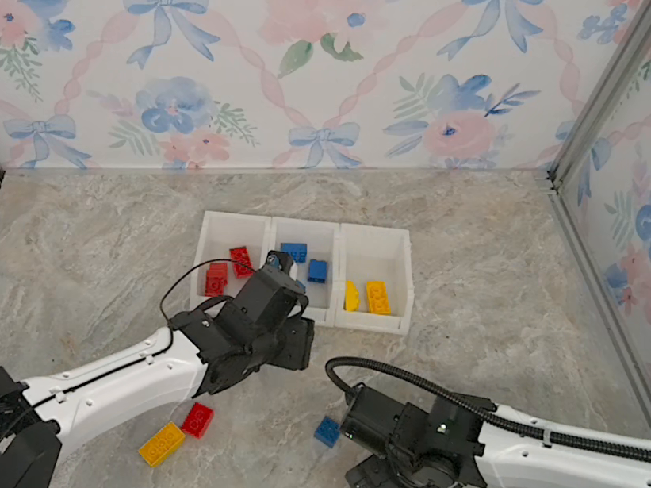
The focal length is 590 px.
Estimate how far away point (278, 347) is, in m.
0.744
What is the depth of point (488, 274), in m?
1.075
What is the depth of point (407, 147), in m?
1.231
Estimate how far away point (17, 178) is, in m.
1.232
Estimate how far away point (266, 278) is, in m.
0.653
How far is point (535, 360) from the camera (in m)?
0.972
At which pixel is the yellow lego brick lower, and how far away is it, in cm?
(167, 439), 86.7 cm
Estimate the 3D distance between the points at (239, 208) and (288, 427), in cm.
44.7
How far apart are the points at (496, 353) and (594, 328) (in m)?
0.190
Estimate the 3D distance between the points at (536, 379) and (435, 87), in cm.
54.5
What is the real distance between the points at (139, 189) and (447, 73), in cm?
63.5
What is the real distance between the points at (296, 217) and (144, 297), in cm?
33.6
